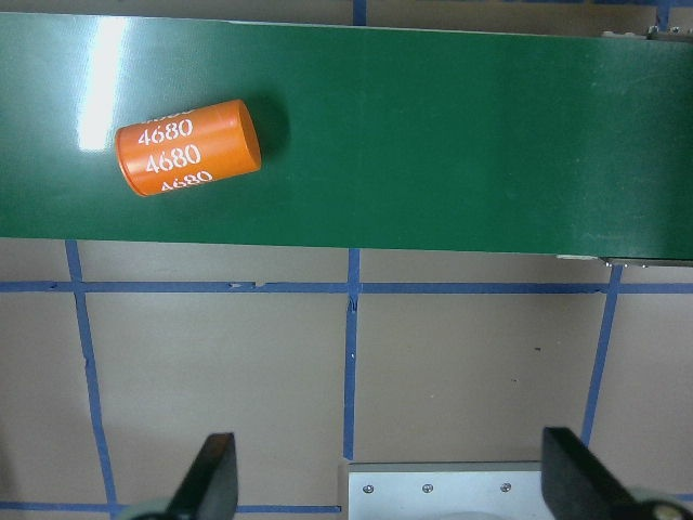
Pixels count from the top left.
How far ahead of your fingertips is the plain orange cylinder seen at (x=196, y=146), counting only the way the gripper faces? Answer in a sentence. The forward offset of the plain orange cylinder seen at (x=196, y=146) from the gripper's fingertips along the approach axis is 16 cm.
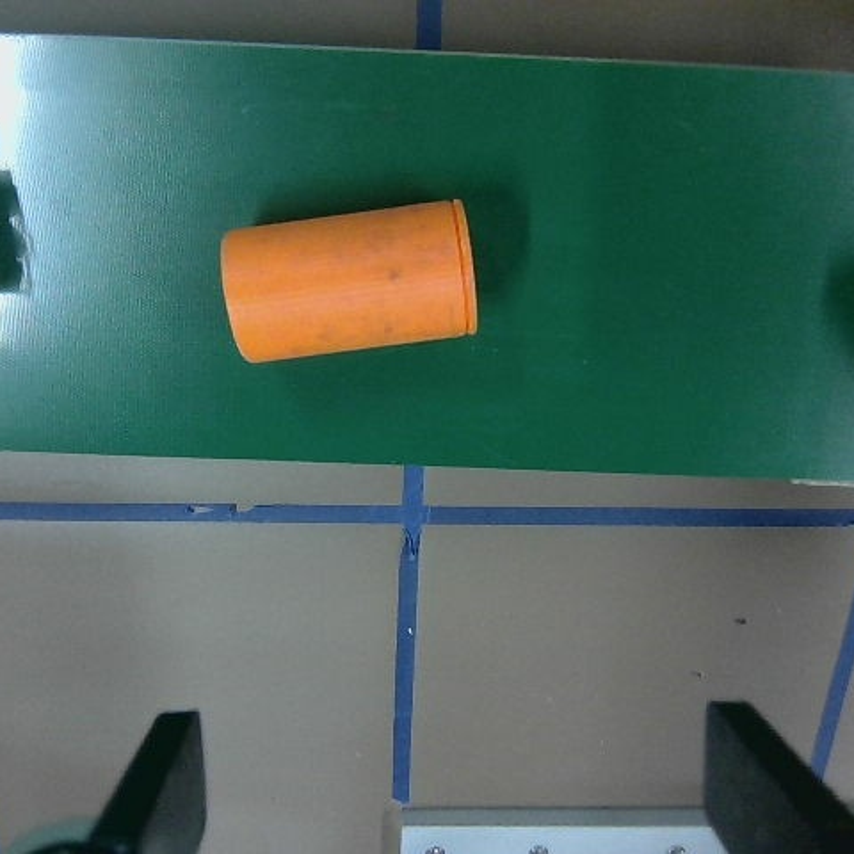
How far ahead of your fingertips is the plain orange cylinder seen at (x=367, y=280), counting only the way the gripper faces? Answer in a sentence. The forward offset of the plain orange cylinder seen at (x=367, y=280) from the gripper's fingertips along the approach axis is 11 cm.
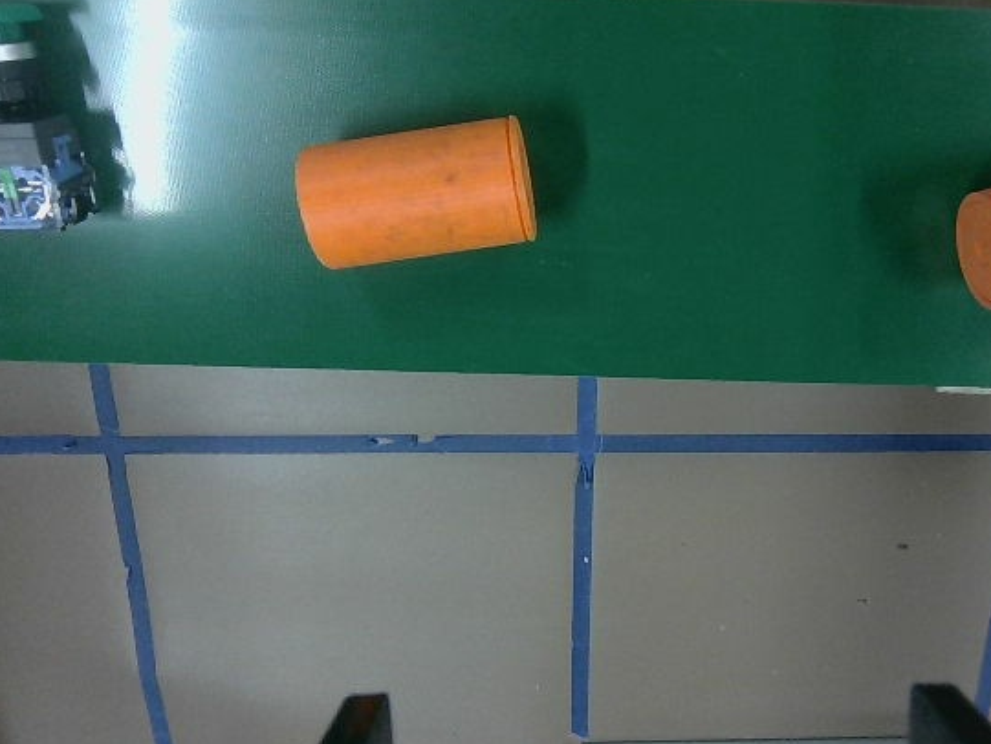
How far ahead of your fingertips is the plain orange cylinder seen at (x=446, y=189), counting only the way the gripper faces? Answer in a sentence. The forward offset of the plain orange cylinder seen at (x=446, y=189) from the gripper's fingertips along the approach axis is 15 cm.
